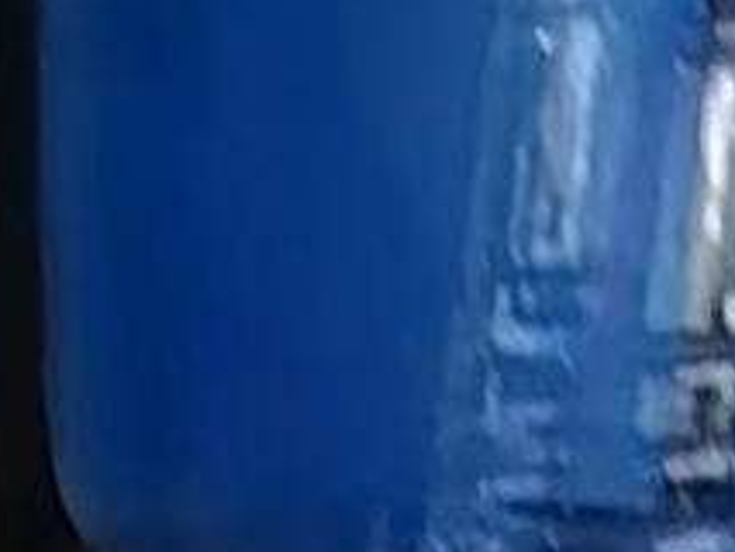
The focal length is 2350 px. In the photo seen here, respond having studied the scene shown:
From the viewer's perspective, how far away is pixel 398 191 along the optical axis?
32.27 inches

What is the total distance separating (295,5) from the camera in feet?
2.205

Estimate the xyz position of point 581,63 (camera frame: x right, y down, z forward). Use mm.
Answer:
(49, -49, 541)

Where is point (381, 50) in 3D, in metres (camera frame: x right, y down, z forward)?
(0.004, -0.069, 0.720)

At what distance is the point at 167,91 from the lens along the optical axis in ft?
2.435

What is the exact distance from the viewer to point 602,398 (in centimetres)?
51.8

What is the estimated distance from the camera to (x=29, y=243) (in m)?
0.920

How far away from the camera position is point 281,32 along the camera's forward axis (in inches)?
27.05

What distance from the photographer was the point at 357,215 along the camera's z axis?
84.4 centimetres

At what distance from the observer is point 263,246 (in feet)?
2.844

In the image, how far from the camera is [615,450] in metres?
0.512
